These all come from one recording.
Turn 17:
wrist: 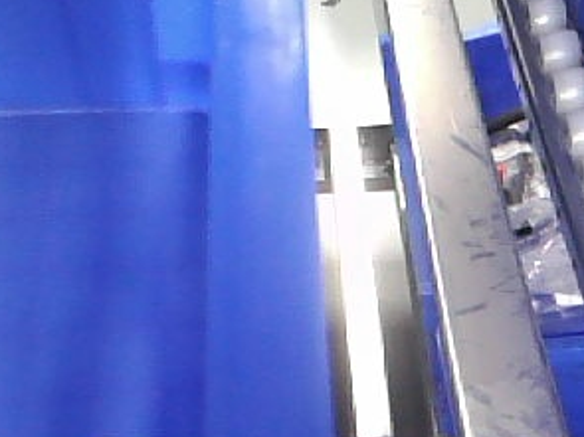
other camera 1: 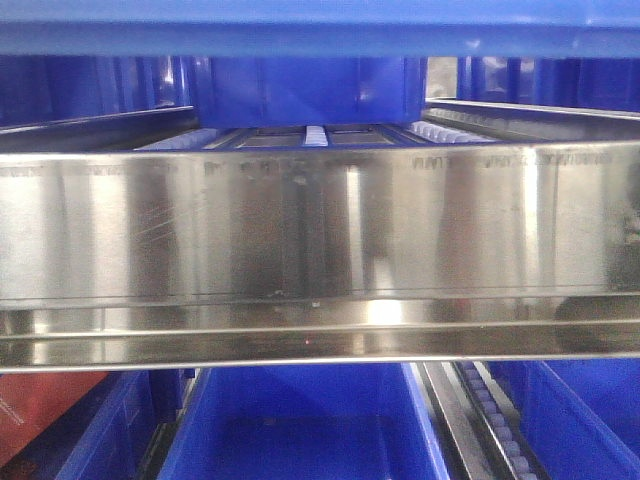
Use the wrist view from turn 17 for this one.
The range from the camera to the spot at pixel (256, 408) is 114 millimeters.
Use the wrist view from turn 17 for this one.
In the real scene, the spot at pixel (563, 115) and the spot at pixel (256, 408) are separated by 432 millimeters, point to point.
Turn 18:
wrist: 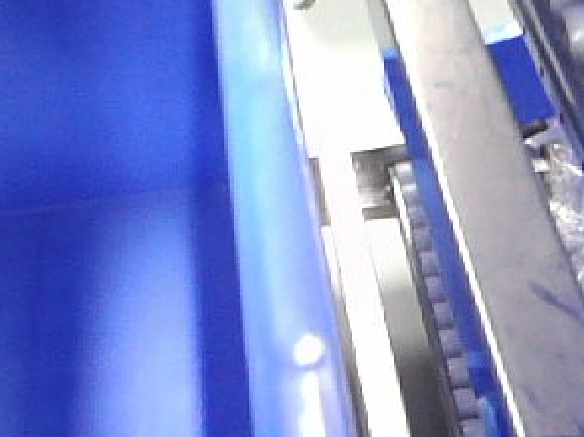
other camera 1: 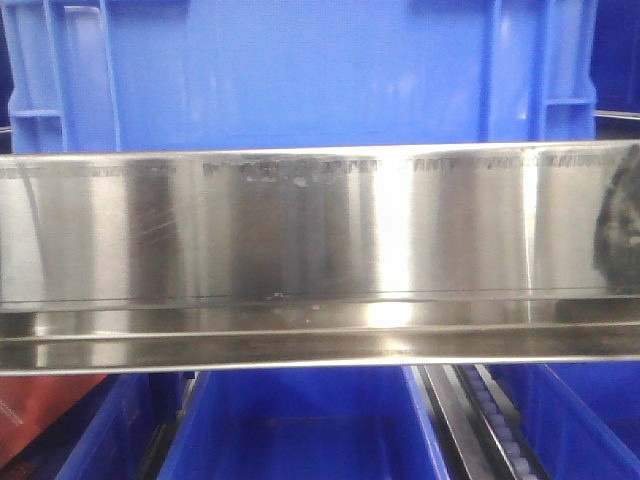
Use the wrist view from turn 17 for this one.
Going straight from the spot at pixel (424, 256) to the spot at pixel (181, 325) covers 136 millimeters.
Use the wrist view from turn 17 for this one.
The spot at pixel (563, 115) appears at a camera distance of 514 millimeters.
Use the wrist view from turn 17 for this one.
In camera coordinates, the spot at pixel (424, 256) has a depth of 405 millimeters.
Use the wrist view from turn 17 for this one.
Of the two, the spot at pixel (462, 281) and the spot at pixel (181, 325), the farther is the spot at pixel (462, 281).
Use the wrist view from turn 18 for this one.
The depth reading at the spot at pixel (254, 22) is 229 millimeters.
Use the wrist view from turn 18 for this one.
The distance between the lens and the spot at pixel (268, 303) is 182 millimeters.
